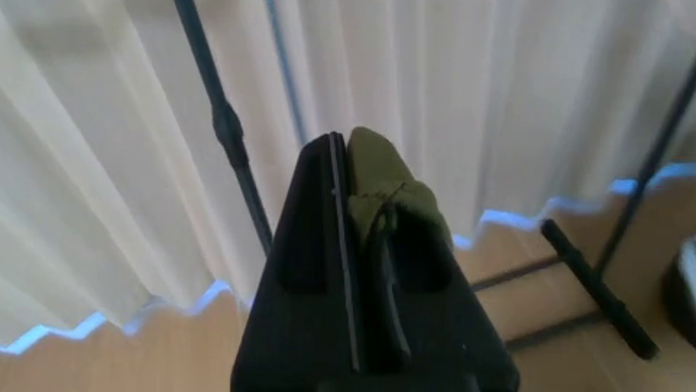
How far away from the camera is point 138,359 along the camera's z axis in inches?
48.51

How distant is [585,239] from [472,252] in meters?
0.306

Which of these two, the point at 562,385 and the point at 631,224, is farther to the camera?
the point at 631,224

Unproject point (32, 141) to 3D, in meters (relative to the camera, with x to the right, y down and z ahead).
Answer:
(-0.596, -0.103, 0.831)

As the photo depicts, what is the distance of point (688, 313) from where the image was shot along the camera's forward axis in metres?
1.109

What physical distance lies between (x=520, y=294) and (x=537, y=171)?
1.056ft

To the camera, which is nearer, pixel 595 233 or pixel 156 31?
pixel 156 31

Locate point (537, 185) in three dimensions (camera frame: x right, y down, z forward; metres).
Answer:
(0.494, -0.030, 1.276)

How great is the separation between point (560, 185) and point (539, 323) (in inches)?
14.77

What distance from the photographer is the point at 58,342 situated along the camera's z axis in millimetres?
1281

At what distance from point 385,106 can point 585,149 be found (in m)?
0.595

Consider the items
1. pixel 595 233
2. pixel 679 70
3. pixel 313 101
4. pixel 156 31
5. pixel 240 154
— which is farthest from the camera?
pixel 595 233

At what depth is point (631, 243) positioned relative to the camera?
133.1 cm

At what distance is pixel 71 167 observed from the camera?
34.81 inches

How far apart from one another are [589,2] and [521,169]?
1.480 feet

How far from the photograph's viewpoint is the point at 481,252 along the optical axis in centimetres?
135.6

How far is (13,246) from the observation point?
983 millimetres

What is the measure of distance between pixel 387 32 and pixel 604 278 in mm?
895

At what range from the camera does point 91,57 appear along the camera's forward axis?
73.0 centimetres

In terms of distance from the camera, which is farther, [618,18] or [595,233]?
[595,233]

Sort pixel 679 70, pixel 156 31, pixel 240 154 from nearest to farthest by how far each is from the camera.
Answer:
pixel 240 154 → pixel 156 31 → pixel 679 70

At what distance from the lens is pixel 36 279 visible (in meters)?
1.087

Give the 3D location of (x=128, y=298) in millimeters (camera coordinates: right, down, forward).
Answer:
(-599, 279, 1244)
